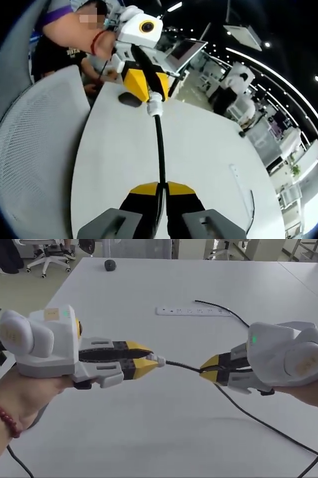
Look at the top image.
how far behind the point at <222, 182>, depth-wise, is the point at <216, 75>? Reply in plain English.
=> About 144 inches.
From where this photo was taken, how far away is the point at <92, 174>? Reply in plain English.
=> About 8 inches.
Where along the depth axis is the point at <196, 144>, counting from the camera? Reply in plain English.
=> I'd estimate 17 inches.
camera to the gland at <155, 107> distance pls
Reply in plain English.
=> About 5 inches from the camera.
I'd like the distance from the camera to the point at <243, 152>. Reply in plain English.
=> The depth is 23 inches.
Tell me the distance between the camera and the point at <230, 123>. Reply in plain English.
=> 35 inches.
I'd like the distance from the camera to the point at <94, 118>. Reply in plain English.
=> I'd estimate 13 inches.
